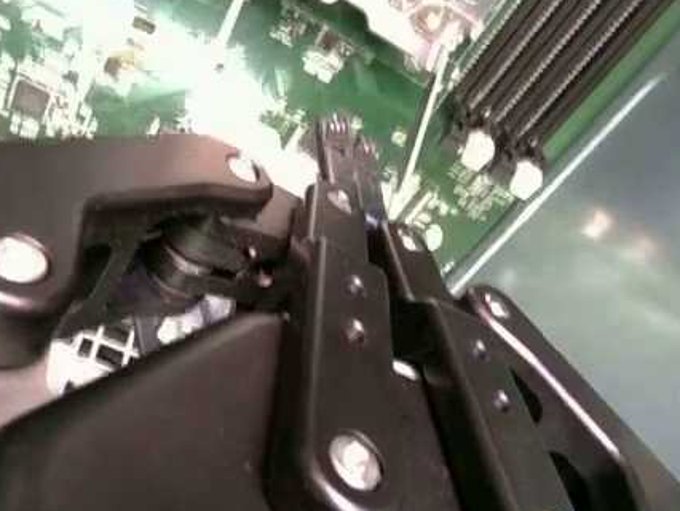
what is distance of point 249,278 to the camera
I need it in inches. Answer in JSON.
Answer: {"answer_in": 4.9}
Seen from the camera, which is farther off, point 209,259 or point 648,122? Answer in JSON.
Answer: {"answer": "point 648,122"}
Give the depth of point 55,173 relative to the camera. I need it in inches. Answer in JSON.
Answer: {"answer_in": 3.4}
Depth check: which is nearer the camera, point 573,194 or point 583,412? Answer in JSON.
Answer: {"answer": "point 583,412"}
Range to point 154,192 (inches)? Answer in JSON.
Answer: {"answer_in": 3.9}
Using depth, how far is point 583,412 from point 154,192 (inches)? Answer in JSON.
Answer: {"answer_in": 3.2}
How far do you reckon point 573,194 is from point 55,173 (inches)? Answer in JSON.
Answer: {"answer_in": 7.0}
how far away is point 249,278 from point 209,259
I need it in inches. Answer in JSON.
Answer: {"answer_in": 0.4}
